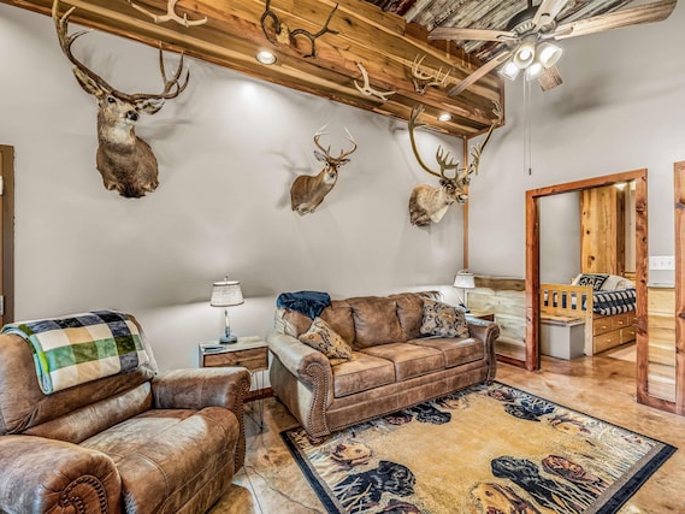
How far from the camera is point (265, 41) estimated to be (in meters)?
2.78

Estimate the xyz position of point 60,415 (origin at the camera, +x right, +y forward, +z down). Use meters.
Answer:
(-1.45, 1.68, 0.82)

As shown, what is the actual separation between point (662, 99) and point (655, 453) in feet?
10.2

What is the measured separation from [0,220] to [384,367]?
3061mm

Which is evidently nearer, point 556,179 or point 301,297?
point 301,297

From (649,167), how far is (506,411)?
2.74 metres

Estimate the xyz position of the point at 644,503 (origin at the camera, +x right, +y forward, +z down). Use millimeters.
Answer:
(1711, 1774, 1396)

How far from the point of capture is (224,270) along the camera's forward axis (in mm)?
3161

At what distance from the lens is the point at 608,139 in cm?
339

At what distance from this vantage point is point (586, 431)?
8.27ft

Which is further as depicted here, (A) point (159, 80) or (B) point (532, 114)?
(B) point (532, 114)

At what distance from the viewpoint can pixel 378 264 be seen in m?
4.12

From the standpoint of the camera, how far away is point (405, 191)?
435 cm

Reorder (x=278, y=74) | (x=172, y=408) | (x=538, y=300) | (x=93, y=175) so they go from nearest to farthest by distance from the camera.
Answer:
(x=172, y=408), (x=93, y=175), (x=278, y=74), (x=538, y=300)

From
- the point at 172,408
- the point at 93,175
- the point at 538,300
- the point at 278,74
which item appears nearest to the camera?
the point at 172,408

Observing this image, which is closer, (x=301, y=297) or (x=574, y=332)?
(x=301, y=297)

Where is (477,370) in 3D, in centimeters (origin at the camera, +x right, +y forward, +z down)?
(141, 330, 118)

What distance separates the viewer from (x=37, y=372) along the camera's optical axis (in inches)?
65.4

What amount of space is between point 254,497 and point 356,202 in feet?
9.87

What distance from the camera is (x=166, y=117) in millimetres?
2903

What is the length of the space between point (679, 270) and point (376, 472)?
3179 millimetres

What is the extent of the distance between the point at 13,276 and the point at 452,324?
3.80 m

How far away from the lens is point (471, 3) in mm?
3282
